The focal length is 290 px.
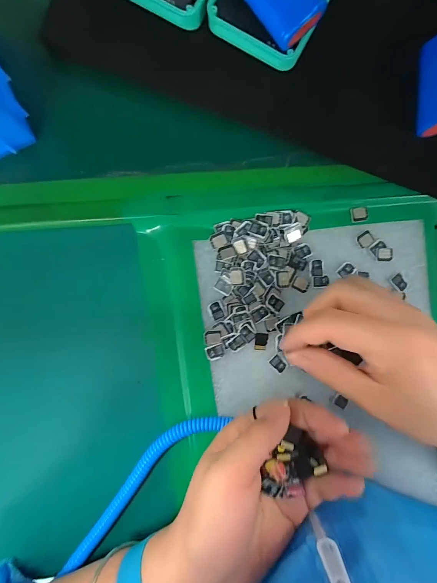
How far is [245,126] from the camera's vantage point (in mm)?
246

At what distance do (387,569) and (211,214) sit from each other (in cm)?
24.2

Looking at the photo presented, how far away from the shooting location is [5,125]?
195 mm

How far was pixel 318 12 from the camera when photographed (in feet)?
0.619

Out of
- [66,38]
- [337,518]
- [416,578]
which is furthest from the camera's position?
[66,38]

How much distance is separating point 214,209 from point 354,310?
132mm

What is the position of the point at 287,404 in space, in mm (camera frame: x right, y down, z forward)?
(43, 71, 180)

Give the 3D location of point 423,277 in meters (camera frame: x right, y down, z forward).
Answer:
(0.179, -0.013, 0.250)

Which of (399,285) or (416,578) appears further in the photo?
(399,285)

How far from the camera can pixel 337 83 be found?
0.250m

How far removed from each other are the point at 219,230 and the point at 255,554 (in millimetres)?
219

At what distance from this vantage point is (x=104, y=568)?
0.188 m

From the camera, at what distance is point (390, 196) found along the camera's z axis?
240mm

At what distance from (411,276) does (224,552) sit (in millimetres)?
244

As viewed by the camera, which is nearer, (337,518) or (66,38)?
(337,518)

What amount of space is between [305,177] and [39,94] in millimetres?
219

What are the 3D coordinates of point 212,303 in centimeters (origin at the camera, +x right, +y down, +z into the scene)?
(-0.5, 1.0, 24.1)

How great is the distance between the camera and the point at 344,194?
0.240 metres

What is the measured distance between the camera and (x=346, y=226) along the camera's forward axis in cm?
24.9

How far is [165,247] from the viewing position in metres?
0.242

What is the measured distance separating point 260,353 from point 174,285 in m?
0.093

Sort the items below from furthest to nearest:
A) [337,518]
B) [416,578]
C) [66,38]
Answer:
1. [66,38]
2. [337,518]
3. [416,578]

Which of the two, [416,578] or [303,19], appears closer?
[416,578]
